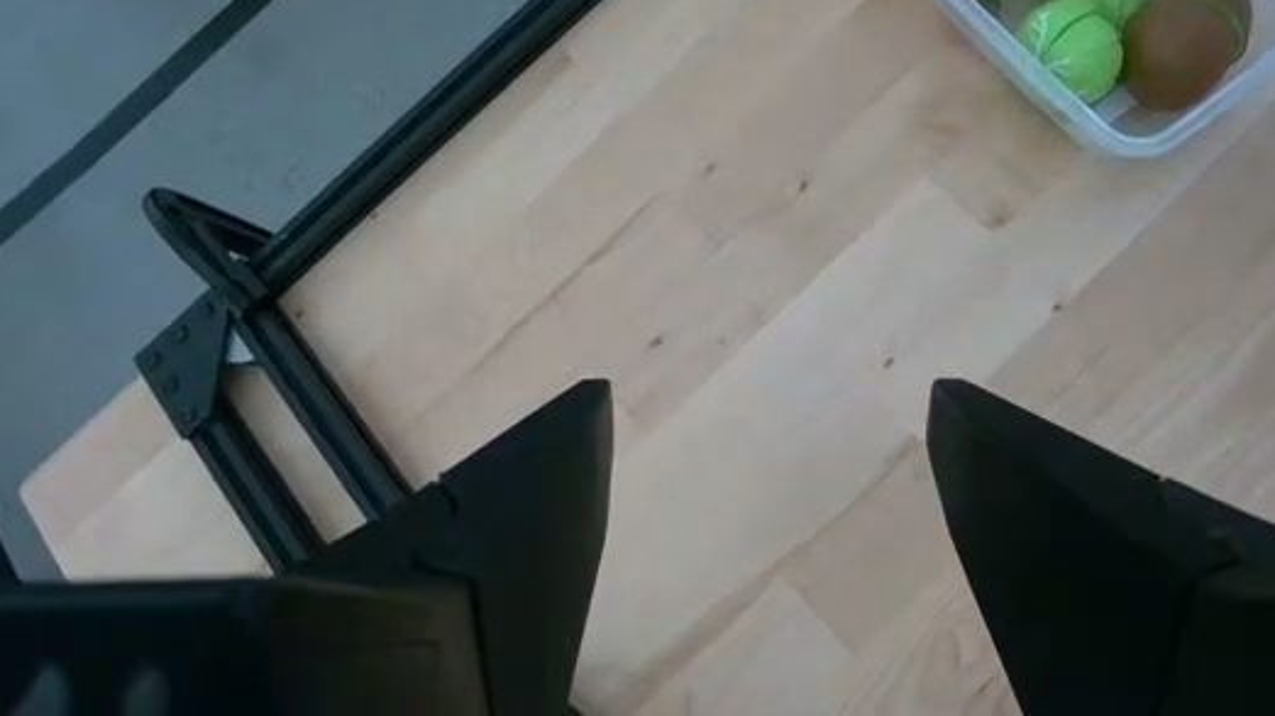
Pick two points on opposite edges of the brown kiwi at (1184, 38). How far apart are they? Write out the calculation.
Actual span: about 5.0 cm
Edges: (1141, 3), (1228, 75)
Span in the image = sqrt((1228 - 1141)^2 + (75 - 3)^2) = 113 px
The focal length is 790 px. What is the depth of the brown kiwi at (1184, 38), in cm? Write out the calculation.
Distance = focal length * actual span / span in the image = 790 * 5.0 / 113 = 35.0 cm
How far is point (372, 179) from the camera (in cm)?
44.0
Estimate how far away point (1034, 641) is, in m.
0.080
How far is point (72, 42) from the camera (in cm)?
165.3
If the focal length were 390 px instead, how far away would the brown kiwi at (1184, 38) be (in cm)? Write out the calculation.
Distance = focal length * actual span / span in the image = 390 * 5.0 / 113 = 17.3 cm
